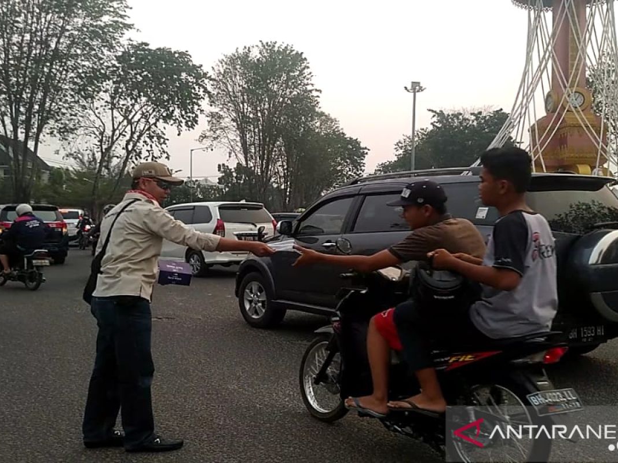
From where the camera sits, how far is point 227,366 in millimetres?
6355

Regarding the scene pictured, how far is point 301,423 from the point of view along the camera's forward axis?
4656 mm

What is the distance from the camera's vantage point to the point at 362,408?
3.84 metres

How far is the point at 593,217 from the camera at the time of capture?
545cm

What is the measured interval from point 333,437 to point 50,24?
27955 millimetres

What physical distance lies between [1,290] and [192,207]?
462cm

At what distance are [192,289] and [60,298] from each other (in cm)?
245

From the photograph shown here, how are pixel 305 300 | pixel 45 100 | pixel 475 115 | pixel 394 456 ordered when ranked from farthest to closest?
pixel 475 115, pixel 45 100, pixel 305 300, pixel 394 456

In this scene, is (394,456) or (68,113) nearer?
(394,456)

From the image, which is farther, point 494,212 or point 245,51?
point 245,51

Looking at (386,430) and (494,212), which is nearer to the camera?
(386,430)

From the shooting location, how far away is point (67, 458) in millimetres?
4019

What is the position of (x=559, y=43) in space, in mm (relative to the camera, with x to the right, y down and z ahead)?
(11389, -8563, 29583)

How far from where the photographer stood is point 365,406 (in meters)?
3.82

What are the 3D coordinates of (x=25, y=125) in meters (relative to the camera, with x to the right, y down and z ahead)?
(-12.63, -4.74, 28.90)

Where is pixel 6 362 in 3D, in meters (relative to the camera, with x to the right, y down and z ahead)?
(-3.05, 1.32, 6.52)

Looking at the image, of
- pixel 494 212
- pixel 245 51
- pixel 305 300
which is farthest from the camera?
pixel 245 51

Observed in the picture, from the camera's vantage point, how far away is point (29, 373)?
239 inches

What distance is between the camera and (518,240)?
2953 mm

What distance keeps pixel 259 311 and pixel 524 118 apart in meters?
21.2

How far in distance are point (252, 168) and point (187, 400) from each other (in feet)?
115

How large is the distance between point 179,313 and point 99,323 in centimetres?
554

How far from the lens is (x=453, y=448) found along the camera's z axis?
132 inches
